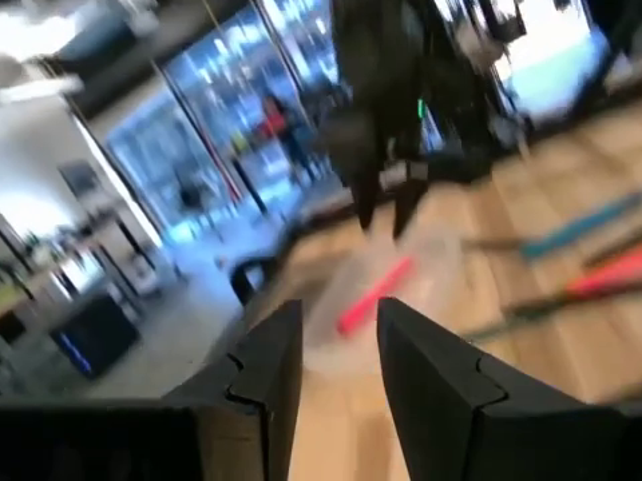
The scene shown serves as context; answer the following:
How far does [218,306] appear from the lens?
317.7 centimetres

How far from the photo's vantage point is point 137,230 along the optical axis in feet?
14.39

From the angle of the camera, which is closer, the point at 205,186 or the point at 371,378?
the point at 371,378

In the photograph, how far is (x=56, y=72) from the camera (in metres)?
4.26

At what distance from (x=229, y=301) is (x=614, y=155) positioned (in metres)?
2.88

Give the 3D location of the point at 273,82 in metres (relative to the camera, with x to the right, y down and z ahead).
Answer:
(-0.485, -1.593, 4.353)

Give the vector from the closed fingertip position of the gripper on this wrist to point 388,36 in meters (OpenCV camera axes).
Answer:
(0.042, -0.166, 0.202)

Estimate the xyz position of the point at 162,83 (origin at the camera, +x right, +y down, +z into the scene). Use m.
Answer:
(-1.630, -1.610, 4.373)

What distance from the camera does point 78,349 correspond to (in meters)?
3.00

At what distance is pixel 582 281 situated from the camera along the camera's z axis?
1.189ft

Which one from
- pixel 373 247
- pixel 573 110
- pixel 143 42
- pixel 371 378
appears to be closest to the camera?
pixel 371 378

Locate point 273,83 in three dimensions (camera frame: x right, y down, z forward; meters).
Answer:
(-0.485, -1.581, 4.357)

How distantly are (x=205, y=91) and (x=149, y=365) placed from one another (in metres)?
2.81

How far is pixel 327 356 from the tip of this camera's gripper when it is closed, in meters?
0.29

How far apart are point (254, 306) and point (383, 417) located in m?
0.29

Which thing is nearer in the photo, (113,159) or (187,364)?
(187,364)

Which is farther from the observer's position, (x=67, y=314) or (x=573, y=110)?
(x=67, y=314)

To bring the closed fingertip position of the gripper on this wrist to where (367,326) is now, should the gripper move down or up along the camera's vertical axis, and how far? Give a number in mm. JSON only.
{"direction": "down", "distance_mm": 70}

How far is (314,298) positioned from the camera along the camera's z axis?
569 millimetres

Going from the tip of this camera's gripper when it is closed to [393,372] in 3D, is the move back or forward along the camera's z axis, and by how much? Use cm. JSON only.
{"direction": "back", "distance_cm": 1.8}

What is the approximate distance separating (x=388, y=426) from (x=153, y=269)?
4.33 m

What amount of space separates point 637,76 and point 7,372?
3829mm

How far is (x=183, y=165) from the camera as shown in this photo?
4.65 metres

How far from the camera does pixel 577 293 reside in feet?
1.16

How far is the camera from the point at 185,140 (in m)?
4.56

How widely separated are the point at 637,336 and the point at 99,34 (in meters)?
5.08

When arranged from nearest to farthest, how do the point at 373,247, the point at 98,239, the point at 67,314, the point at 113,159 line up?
1. the point at 373,247
2. the point at 67,314
3. the point at 98,239
4. the point at 113,159
